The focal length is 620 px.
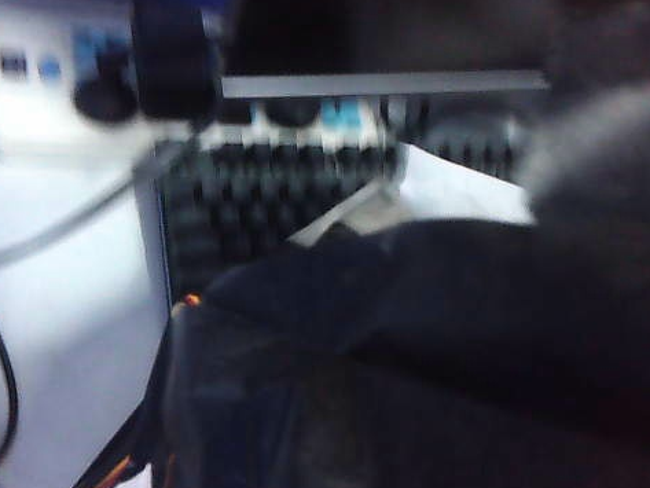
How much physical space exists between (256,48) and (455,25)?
10.5 cm

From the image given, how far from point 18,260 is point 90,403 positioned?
0.323 ft

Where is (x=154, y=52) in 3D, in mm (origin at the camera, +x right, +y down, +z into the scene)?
(-108, -121, 406)

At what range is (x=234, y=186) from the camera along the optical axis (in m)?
0.414

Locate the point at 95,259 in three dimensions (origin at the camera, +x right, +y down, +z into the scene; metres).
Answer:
(-0.145, 0.010, 0.395)

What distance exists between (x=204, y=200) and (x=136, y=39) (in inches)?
4.45

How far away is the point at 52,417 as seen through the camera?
0.346m

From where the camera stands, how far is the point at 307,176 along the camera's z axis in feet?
1.434

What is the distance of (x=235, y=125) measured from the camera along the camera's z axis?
1.436 ft

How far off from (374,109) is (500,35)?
16.2 centimetres

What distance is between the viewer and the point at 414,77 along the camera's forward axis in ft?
1.138

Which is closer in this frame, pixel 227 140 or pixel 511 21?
pixel 511 21

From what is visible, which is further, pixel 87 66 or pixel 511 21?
pixel 87 66

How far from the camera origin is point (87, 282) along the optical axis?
15.23 inches

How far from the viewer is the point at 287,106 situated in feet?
1.469

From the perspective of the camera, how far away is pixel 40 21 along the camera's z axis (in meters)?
0.428

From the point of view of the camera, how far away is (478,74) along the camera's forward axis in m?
0.363

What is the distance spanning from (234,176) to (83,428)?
0.596 ft

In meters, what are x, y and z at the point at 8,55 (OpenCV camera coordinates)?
(-0.201, -0.119, 0.405)

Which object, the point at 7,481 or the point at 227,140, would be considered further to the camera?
the point at 227,140

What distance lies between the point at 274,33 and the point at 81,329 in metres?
0.208
